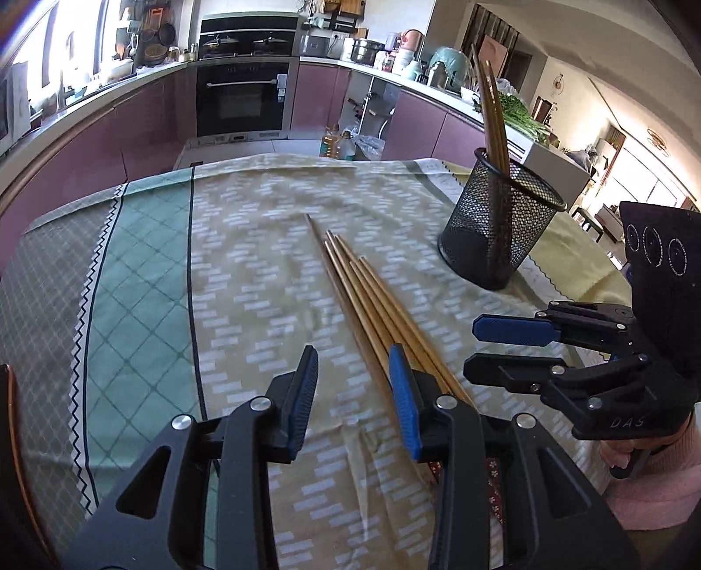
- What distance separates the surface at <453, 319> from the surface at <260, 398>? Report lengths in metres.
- About 0.150 m
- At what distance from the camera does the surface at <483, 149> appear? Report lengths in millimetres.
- About 189 mm
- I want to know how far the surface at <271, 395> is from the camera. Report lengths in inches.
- About 3.3 in
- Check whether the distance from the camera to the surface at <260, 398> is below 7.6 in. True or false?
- True
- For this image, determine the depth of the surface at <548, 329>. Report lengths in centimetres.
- About 12.9 cm
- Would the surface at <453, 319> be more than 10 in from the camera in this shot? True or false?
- False
